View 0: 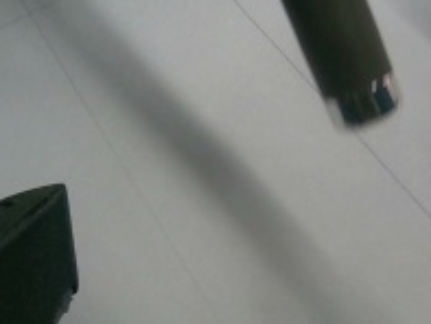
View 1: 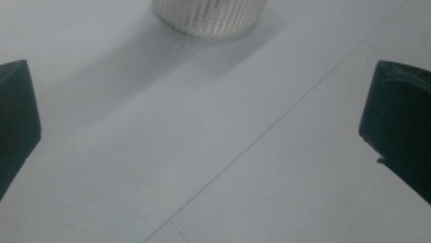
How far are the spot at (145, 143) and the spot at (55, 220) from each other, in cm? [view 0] They're about 13.1 cm apart.
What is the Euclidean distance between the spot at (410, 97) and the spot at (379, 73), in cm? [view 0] Roughly 12.1 cm.
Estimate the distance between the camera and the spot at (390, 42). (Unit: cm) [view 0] The spot at (390, 42) sits about 22.6 cm away.
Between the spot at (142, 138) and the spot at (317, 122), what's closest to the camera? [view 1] The spot at (142, 138) is in front.
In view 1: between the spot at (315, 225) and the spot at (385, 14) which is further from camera The spot at (385, 14) lies farther out.
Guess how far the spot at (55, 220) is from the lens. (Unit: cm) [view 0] I'd estimate 8.6 cm.
